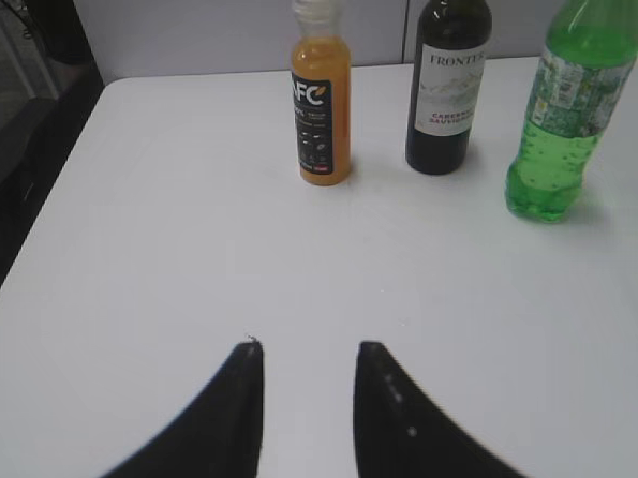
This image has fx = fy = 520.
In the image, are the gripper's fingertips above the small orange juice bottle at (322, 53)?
No.

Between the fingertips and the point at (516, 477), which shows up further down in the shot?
The point at (516, 477) is further down in the shot.

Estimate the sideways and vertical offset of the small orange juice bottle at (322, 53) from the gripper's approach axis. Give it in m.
The sideways and vertical offset from the gripper's axis to the small orange juice bottle at (322, 53) is 0.015 m to the right and 0.067 m up.

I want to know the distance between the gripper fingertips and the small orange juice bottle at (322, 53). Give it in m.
The fingertips are 0.363 m from the small orange juice bottle at (322, 53).

